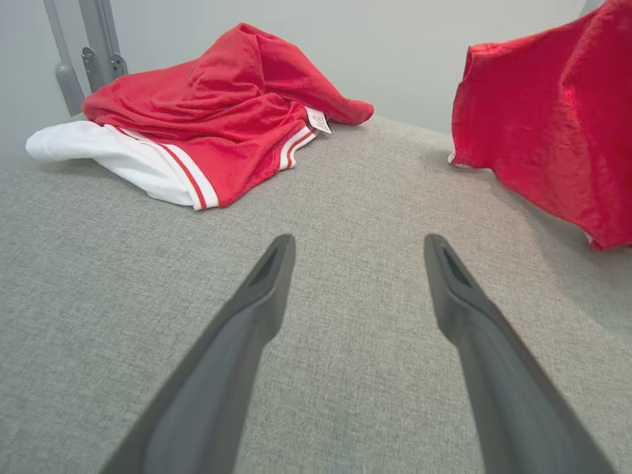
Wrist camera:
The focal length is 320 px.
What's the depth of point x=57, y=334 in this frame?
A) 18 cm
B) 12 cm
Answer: A
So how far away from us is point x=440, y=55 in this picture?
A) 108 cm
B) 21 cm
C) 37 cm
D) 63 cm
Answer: D
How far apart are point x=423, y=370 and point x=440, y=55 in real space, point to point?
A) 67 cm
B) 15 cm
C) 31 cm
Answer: A
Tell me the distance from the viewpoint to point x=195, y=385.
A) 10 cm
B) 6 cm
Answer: B
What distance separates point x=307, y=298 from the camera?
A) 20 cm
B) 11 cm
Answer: A
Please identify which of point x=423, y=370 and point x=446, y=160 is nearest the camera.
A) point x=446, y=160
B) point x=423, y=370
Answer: B
